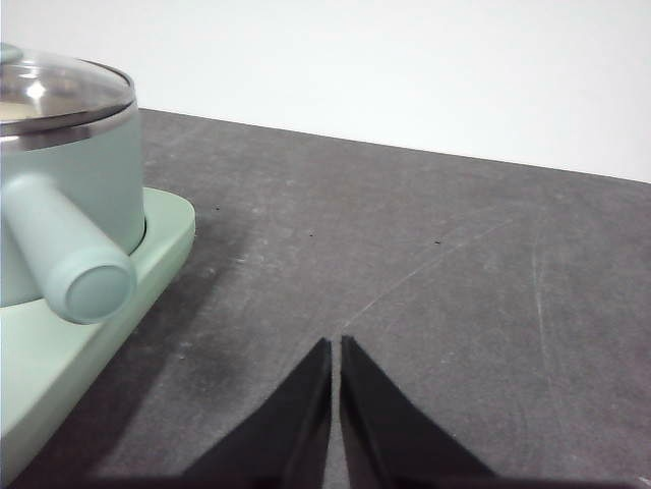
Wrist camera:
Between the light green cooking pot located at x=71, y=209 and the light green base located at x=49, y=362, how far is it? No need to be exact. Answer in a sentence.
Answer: That's roughly 69 millimeters.
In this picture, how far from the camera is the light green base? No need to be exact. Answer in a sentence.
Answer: It's about 204 millimeters away.
